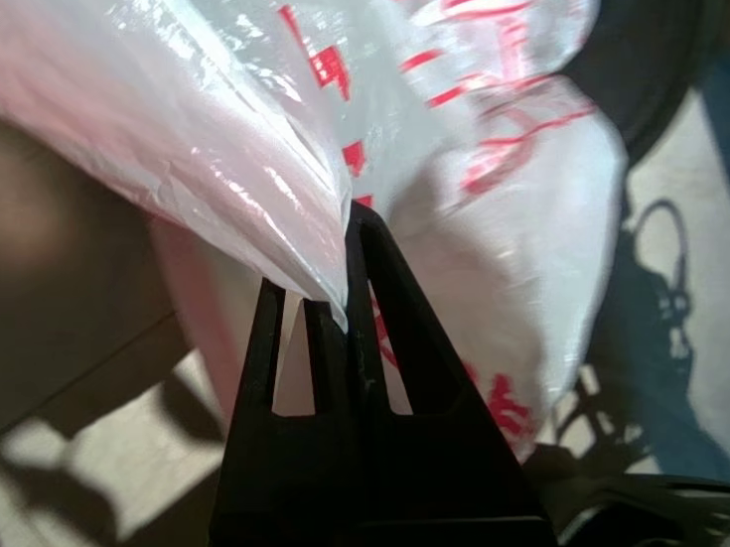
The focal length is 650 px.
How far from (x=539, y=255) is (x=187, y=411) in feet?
1.081

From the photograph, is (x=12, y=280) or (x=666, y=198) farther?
(x=666, y=198)

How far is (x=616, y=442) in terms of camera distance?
2.321 ft

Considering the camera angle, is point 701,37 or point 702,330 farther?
point 702,330

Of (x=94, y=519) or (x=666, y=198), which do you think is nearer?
(x=94, y=519)

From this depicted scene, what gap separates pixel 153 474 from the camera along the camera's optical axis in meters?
0.438

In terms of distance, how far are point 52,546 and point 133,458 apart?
7.5cm

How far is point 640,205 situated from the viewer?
716mm

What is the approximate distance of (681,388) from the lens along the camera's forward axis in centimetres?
76.3

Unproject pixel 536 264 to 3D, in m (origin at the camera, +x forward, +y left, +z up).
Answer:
(0.189, -0.047, 0.003)

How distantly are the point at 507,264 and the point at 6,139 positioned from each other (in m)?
0.335

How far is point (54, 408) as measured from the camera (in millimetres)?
397

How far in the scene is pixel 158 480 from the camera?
441mm

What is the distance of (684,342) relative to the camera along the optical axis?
763 millimetres

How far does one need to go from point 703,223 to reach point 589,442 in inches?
11.18

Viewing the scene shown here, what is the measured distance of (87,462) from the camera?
412 millimetres

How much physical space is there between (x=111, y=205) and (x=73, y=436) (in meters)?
0.155

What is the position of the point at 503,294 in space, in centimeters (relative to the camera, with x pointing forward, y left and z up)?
(18.1, -3.6, -0.5)

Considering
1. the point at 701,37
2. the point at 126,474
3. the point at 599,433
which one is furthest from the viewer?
the point at 599,433

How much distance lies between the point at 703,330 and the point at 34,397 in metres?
0.701

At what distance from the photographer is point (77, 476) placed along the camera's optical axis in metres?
0.409

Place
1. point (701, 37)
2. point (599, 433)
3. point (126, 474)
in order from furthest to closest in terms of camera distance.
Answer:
point (599, 433) > point (126, 474) > point (701, 37)

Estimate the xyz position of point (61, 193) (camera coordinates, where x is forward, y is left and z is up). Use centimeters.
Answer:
(39.3, 19.7, 5.2)
